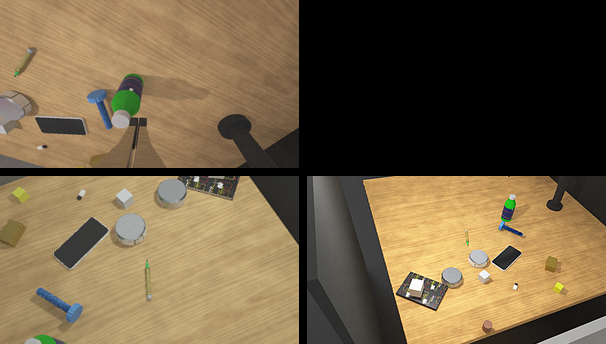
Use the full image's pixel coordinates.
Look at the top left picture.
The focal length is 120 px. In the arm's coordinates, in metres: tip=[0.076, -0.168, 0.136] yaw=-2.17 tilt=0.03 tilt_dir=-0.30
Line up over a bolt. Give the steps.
Bolt: pixel (97, 98)
Spot straight below the gripper: (147, 59)
Error right in the image ~ -0.120 m
Error up in the image ~ -0.088 m
Image right, in the arm's axes = (cos(yaw), sin(yaw)) = (cos(-2.17), sin(-2.17)) = (-0.564, -0.826)
Image up, in the arm's axes = (-sin(yaw), cos(yaw)) = (0.826, -0.564)
Move = error right * image right + error up * image up = -0.120 * (-0.564, -0.826) + (-0.088) * (0.826, -0.564) = (-0.005, 0.149) m
Goal = tip + move = (0.076, -0.168) + (-0.005, 0.149) = (0.071, -0.019) m
Length of the move = sqrt((-0.005)**2 + 0.149**2) = 0.149 m
Already lined up (within 0.02 m)? 0.149 >= 0.02, so no
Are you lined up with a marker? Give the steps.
Marker: pixel (24, 60)
Spot straight below the gripper: (147, 59)
Error right in the image ~ -0.302 m
Error up in the image ~ -0.009 m
Image right, in the arm's axes = (cos(yaw), sin(yaw)) = (cos(-2.17), sin(-2.17)) = (-0.564, -0.826)
Image up, in the arm's axes = (-sin(yaw), cos(yaw)) = (0.826, -0.564)
Move = error right * image right + error up * image up = -0.302 * (-0.564, -0.826) + (-0.009) * (0.826, -0.564) = (0.163, 0.255) m
Goal = tip + move = (0.076, -0.168) + (0.163, 0.255) = (0.239, 0.087) m
Length of the move = sqrt(0.163**2 + 0.255**2) = 0.303 m
Lined up (within 0.02 m)? 0.303 >= 0.02, so no
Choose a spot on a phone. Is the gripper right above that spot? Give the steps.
Phone: pixel (61, 125)
Spot straight below the gripper: (147, 59)
Error right in the image ~ -0.275 m
Error up in the image ~ -0.224 m
Image right, in the arm's axes = (cos(yaw), sin(yaw)) = (cos(-2.17), sin(-2.17)) = (-0.564, -0.826)
Image up, in the arm's axes = (-sin(yaw), cos(yaw)) = (0.826, -0.564)
Move = error right * image right + error up * image up = -0.275 * (-0.564, -0.826) + (-0.224) * (0.826, -0.564) = (-0.030, 0.353) m
Goal = tip + move = (0.076, -0.168) + (-0.030, 0.353) = (0.046, 0.185) m
Length of the move = sqrt((-0.030)**2 + 0.353**2) = 0.354 m
Lined up (within 0.02 m)? 0.354 >= 0.02, so no
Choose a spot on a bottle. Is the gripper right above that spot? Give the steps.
Bottle: pixel (127, 100)
Spot straight below the gripper: (147, 59)
Error right in the image ~ -0.032 m
Error up in the image ~ -0.045 m
Image right, in the arm's axes = (cos(yaw), sin(yaw)) = (cos(-2.17), sin(-2.17)) = (-0.564, -0.826)
Image up, in the arm's axes = (-sin(yaw), cos(yaw)) = (0.826, -0.564)
Move = error right * image right + error up * image up = -0.032 * (-0.564, -0.826) + (-0.045) * (0.826, -0.564) = (-0.019, 0.052) m
Goal = tip + move = (0.076, -0.168) + (-0.019, 0.052) = (0.057, -0.116) m
Length of the move = sqrt((-0.019)**2 + 0.052**2) = 0.055 m
Lined up (within 0.02 m)? 0.055 >= 0.02, so no
